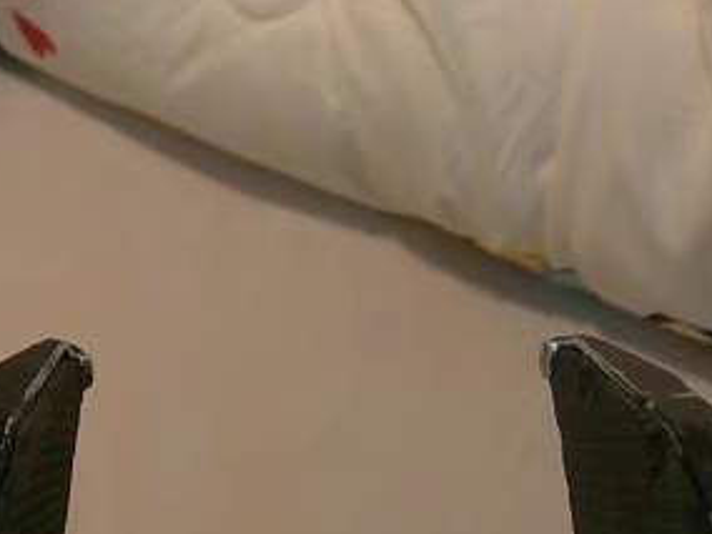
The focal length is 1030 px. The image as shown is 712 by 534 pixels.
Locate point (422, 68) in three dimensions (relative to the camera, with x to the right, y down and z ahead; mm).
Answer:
(21, -64, 338)

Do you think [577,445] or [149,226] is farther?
[149,226]

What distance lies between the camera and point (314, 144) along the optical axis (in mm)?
373

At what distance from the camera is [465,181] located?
0.347m

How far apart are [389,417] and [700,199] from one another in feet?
0.413

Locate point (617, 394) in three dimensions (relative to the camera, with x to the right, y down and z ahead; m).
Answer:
(0.024, 0.012, 0.098)

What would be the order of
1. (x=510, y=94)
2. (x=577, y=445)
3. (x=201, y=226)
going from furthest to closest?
(x=201, y=226) → (x=510, y=94) → (x=577, y=445)

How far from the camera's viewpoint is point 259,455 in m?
0.359

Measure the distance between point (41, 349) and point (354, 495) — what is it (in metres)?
0.258

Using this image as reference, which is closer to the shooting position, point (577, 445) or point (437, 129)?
point (577, 445)

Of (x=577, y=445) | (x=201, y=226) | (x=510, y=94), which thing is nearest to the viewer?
(x=577, y=445)

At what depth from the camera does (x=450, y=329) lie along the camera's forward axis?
38.2 cm

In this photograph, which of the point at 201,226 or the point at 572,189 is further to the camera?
the point at 201,226

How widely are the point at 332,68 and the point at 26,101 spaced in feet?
0.555

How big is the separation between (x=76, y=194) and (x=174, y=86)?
0.071 meters

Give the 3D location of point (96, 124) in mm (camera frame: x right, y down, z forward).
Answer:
(-113, -62, 441)

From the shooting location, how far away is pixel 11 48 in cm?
43.3

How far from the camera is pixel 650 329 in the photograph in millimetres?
372

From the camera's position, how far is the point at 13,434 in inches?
3.30

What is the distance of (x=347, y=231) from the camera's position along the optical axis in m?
0.406

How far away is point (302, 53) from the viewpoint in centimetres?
35.9

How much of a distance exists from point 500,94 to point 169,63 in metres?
0.129
